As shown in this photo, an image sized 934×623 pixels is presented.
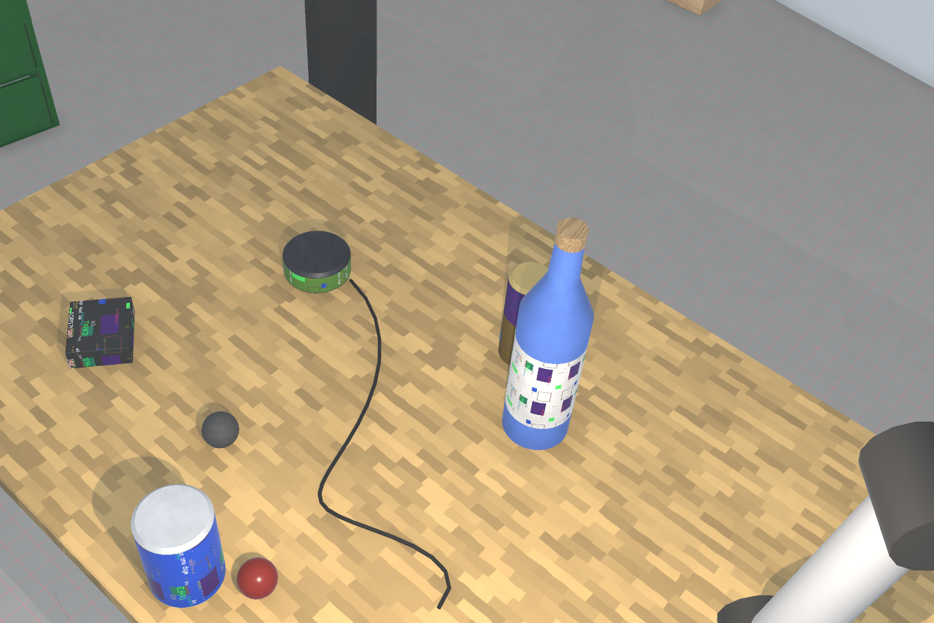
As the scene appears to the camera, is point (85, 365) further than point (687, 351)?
No

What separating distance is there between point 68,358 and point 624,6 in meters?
2.528

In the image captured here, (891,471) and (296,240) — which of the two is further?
(296,240)

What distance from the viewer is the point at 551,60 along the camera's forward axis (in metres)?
3.038

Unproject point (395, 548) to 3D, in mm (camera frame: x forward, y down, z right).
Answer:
(1054, 243, -74)

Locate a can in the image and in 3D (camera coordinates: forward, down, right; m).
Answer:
(179, 545), at (0.918, 0.209, -0.257)

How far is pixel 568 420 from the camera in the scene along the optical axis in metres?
1.138

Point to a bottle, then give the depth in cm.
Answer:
(549, 346), 102.0 cm

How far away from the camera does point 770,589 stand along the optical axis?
1.051 metres

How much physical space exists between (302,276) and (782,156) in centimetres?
190.1

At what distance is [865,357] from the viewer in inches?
91.13

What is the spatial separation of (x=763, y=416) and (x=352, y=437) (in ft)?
1.572

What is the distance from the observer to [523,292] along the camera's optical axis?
113.2 cm

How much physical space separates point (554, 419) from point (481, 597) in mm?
206

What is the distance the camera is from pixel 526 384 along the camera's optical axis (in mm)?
1076

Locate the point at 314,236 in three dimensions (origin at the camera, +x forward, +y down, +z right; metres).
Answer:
(1.308, -0.095, -0.193)

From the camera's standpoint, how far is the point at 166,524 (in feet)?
3.056

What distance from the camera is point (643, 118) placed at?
2.872 m

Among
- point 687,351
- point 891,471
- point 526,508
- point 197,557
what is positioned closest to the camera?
point 891,471
